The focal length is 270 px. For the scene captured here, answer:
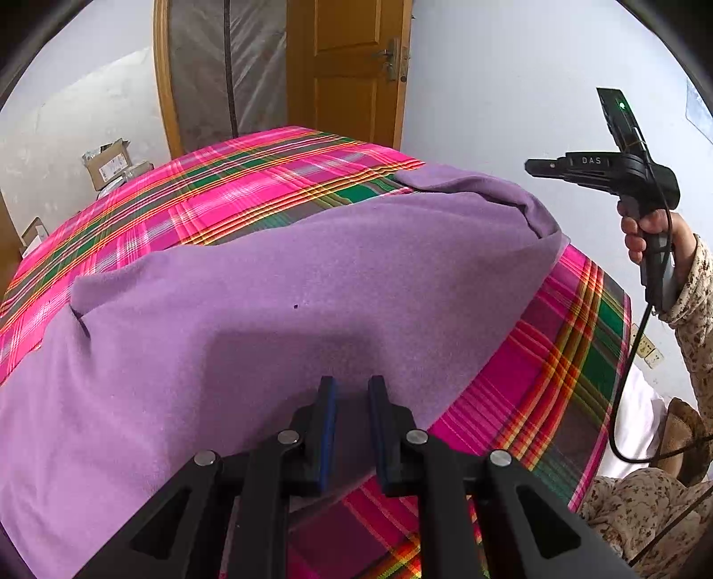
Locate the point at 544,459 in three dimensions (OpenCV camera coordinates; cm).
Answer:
(10.4, 8.1, 10.5)

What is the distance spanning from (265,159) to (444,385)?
40.7 centimetres

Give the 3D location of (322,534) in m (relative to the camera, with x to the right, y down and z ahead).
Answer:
(-0.014, 0.097, 0.089)

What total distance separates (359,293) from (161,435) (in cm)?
13.2

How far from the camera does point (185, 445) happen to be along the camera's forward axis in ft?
0.321

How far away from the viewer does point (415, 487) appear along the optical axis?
6.3 cm

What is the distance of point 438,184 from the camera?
0.273m

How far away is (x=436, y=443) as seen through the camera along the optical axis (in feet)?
0.237

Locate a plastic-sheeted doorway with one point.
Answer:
(227, 71)

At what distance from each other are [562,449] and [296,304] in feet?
0.583

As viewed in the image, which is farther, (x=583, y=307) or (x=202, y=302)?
(x=583, y=307)

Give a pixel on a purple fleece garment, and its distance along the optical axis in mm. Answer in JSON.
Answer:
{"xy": [286, 289], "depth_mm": 155}

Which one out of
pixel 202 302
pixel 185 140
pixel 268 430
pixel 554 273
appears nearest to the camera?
pixel 268 430

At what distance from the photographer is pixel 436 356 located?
135mm

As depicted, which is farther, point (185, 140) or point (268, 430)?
point (185, 140)

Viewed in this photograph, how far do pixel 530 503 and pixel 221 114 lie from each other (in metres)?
1.894

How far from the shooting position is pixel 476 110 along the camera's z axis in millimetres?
812

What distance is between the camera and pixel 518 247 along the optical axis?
192 millimetres

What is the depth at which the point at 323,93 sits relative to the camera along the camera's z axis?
1.087 metres

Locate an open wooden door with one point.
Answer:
[351,66]
